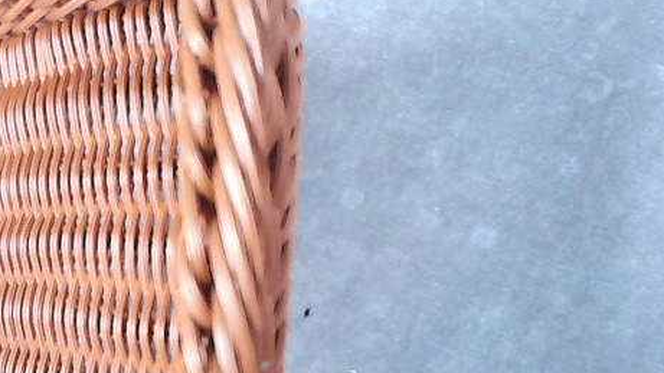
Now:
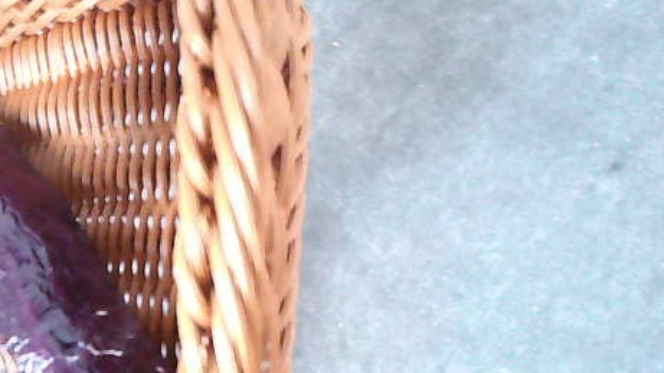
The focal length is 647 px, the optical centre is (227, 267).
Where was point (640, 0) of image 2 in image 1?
hidden
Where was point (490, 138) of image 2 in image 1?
hidden
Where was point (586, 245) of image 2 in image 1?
hidden
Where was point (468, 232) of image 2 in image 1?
hidden
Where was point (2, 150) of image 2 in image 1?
moved
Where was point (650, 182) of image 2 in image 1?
hidden
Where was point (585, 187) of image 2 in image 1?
hidden
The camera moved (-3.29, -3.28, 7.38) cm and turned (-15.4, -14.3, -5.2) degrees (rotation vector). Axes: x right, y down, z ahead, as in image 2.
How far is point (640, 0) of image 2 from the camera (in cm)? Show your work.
In image 1: hidden, so can't triangulate
Depth ≈ 21.6 cm
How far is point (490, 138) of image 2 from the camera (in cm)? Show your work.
In image 1: hidden, so can't triangulate
Depth ≈ 23.7 cm
